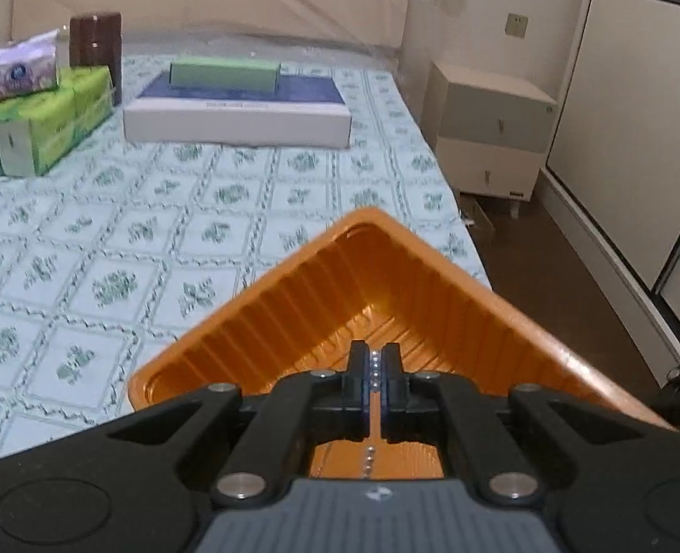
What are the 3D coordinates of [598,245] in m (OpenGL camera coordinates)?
(0.836, 0.091, -1.347)

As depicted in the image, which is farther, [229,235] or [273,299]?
[229,235]

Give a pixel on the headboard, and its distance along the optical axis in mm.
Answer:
(202,0), 1339 mm

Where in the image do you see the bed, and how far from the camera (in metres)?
(78,250), 0.433 metres

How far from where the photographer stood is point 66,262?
415 mm

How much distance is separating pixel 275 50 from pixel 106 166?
38.49 inches

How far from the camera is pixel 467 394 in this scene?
94 mm

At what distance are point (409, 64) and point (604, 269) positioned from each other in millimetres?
976

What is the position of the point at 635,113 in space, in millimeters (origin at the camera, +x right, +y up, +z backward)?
(909, 495, -1163)

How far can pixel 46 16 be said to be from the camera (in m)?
1.305

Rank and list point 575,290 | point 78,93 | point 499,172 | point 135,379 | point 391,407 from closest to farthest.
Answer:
point 391,407, point 135,379, point 78,93, point 575,290, point 499,172

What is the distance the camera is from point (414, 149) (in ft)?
2.295

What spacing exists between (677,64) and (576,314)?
799 millimetres

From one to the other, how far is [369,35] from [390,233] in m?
1.382

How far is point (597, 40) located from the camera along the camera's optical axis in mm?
1322

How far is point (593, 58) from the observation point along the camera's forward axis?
1.358 meters

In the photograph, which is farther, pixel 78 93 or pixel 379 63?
pixel 379 63

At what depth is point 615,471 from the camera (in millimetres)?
57

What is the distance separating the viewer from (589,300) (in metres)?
1.293
